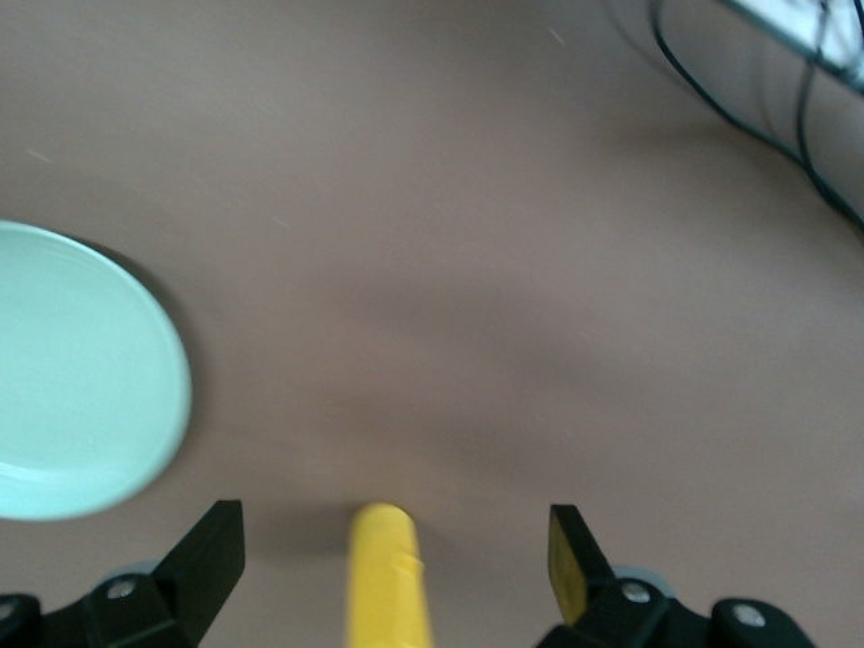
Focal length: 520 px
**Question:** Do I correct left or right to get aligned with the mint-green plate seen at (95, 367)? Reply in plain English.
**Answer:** In this image, the mint-green plate seen at (95, 367) sits on the gripper's left.

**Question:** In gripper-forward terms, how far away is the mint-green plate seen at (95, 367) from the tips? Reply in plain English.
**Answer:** Counting only the direction the gripper points, the mint-green plate seen at (95, 367) is ahead of the jaw tips by 194 millimeters.

